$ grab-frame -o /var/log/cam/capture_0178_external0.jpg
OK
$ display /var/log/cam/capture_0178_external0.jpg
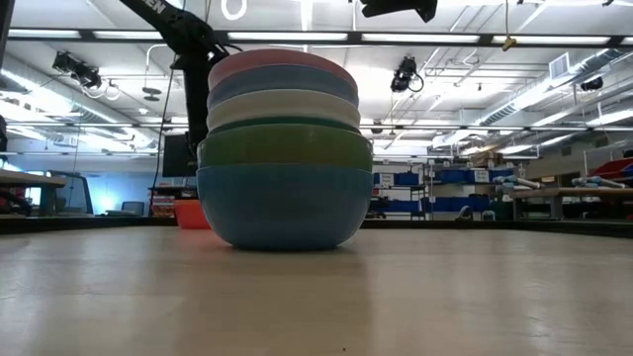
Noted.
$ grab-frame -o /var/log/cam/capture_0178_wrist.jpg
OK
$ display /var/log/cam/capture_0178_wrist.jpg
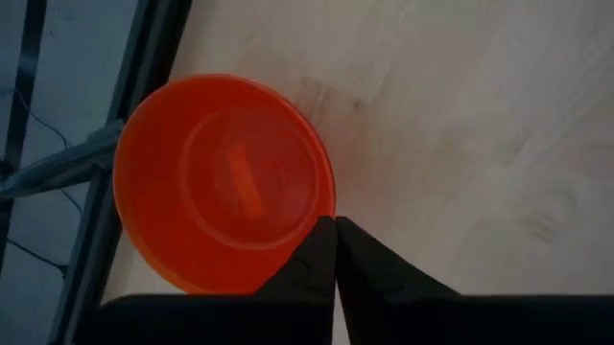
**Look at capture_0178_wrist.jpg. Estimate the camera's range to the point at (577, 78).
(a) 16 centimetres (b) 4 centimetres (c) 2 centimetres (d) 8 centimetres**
a

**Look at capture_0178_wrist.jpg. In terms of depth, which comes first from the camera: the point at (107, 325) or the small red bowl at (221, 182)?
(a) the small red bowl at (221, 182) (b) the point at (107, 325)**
b

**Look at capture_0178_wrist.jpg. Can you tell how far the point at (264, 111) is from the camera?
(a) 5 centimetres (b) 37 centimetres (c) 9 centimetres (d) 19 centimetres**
d

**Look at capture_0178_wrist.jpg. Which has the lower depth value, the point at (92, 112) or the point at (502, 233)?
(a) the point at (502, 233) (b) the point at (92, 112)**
a

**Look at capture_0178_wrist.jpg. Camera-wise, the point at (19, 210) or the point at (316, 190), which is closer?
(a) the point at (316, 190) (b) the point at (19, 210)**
a

